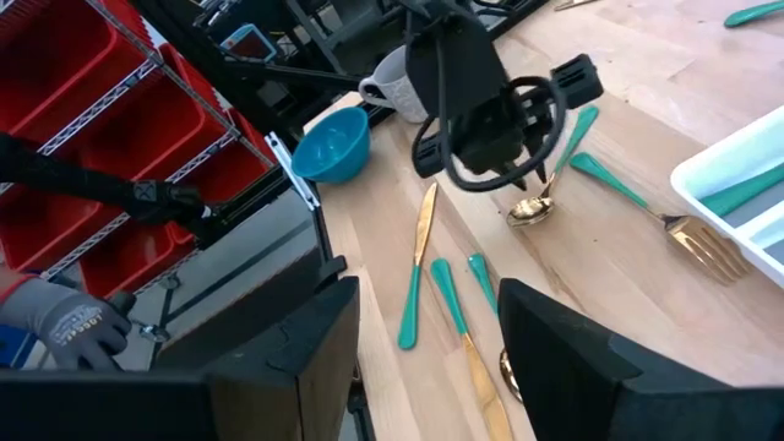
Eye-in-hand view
Operator: is the gripper right of the spoon located at column 532, row 208
Robot: no
Operator: quick check: the teal handle located at column 442, row 275 left or right of the tool tip
Robot: right
Operator: How far does the hand have to reach forward to get level with the spoon located at column 532, row 208 in centimeters? A rough figure will do. Say it as you would aloud.
Robot: thirty-one centimetres
Operator: What is the remaining forward travel for the fingers to reach the teal handle located at column 442, row 275 in centimeters? A rough figure will do. Say it as you would aloud.
Robot: thirty-one centimetres
